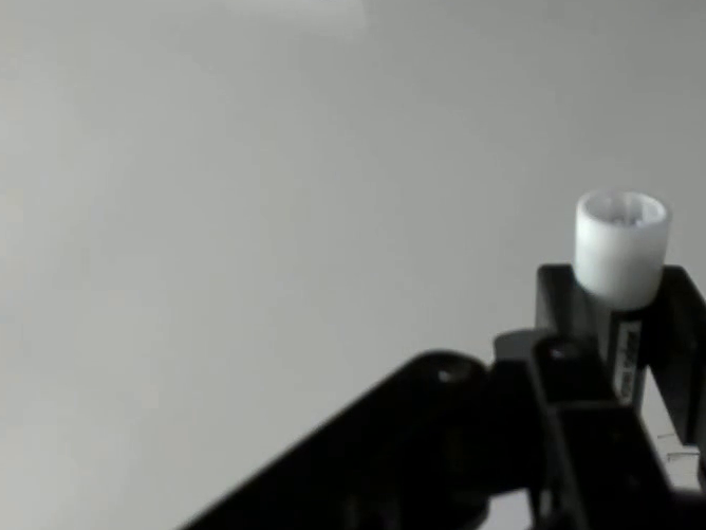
(1) Which one is closer to the lens, the spot at (382,363) or the spot at (113,268), in this image?
Solution: spot at (382,363)
(2) How far back from the lens is the spot at (498,245) (meters)? Number only.
Solution: 0.365
(3) Say how far the spot at (482,295) is from the spot at (382,363). Use meters. Number only.
Solution: 0.055
